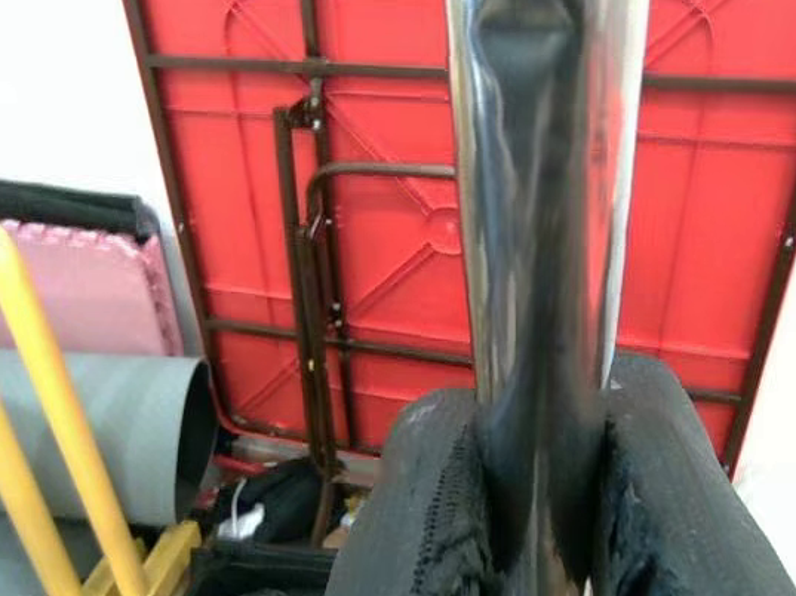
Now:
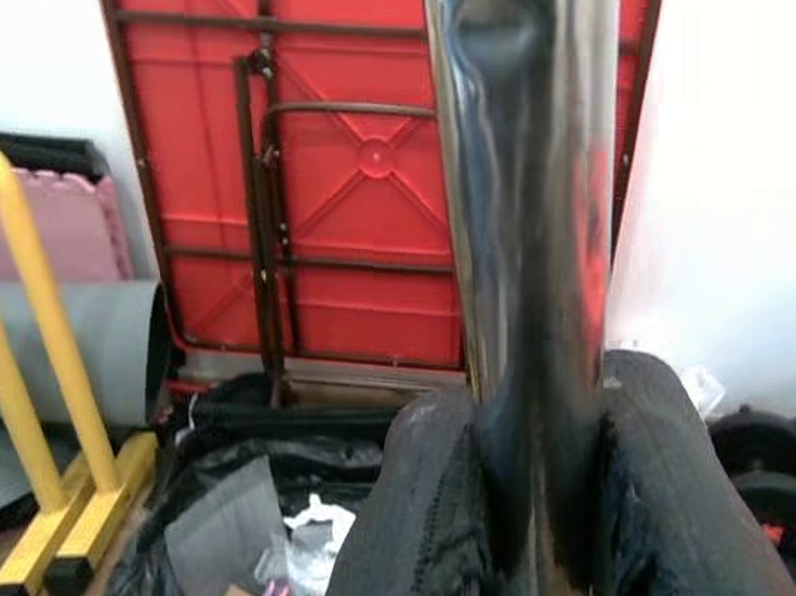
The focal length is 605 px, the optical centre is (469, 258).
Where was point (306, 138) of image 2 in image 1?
[364, 204]
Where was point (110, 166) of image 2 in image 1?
[159, 226]
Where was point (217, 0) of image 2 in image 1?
[260, 40]
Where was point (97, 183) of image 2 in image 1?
[142, 244]
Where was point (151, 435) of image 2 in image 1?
[192, 527]
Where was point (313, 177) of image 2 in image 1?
[371, 250]
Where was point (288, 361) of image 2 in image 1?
[341, 456]
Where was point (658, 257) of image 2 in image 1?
out of view
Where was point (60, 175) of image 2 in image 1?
[102, 237]
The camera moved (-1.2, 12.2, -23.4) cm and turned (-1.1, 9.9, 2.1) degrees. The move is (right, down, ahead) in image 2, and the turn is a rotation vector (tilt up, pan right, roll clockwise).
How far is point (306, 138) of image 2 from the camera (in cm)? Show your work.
In image 1: (364, 204)
Lens distortion: small
Without the rotation = (364, 204) rotated by (1.1, -9.9, -2.1) degrees = (249, 195)
Parallax in x = 249 - 306 = -57 px
Pixels from centre = 249 - 469 = -220 px
Depth = (focal length * move right - pixels from centre * move ahead) / parallax = (605 * (-1.2) - (-220) * (-23.4)) / (-57) = (-726 - 5148) / (-57) = -5874 / (-57) = 103.1 cm
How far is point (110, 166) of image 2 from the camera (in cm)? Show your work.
In image 1: (159, 226)
Lens distortion: small
Without the rotation = (159, 226) rotated by (1.1, -9.9, -2.1) degrees = (11, 225)
Parallax in x = 11 - 110 = -99 px
Pixels from centre = 11 - 469 = -458 px
Depth = (focal length * move right - pixels from centre * move ahead) / parallax = (605 * (-1.2) - (-458) * (-23.4)) / (-99) = (-726 - 10717.2) / (-99) = -11443.2 / (-99) = 115.6 cm
